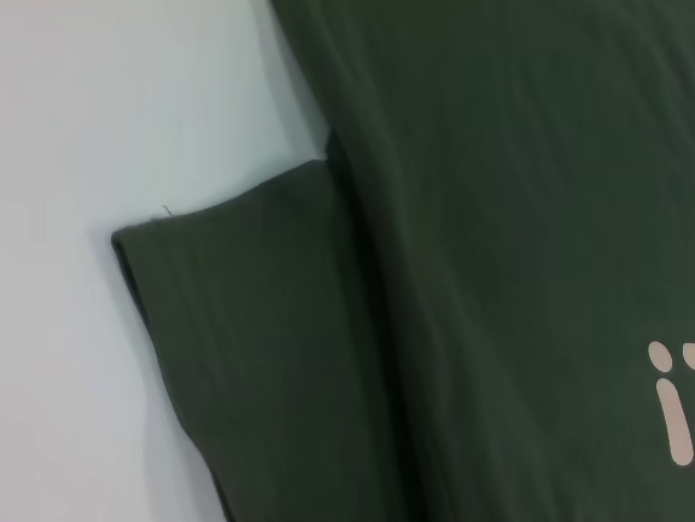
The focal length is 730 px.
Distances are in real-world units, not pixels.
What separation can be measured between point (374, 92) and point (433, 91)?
0.112 ft

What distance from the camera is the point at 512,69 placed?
1.135 ft

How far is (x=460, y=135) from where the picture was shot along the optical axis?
0.309 metres

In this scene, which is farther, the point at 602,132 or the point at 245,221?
the point at 602,132

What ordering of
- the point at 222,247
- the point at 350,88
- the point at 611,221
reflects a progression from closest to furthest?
1. the point at 222,247
2. the point at 350,88
3. the point at 611,221

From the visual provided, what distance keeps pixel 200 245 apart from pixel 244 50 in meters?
0.087

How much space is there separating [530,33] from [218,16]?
0.165 meters

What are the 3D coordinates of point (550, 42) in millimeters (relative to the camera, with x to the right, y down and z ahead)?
(100, -108, 370)

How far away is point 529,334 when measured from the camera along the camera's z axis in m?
0.279

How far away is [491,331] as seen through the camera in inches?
10.59

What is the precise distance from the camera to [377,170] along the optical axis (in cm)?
25.8

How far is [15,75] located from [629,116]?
0.935 feet

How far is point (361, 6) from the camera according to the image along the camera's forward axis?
12.30 inches

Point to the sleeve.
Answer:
(252,337)

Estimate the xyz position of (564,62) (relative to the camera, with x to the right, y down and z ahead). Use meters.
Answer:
(0.106, -0.098, 0.369)

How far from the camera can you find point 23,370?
19.1 centimetres

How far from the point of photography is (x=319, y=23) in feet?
0.949

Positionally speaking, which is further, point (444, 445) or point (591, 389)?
point (591, 389)
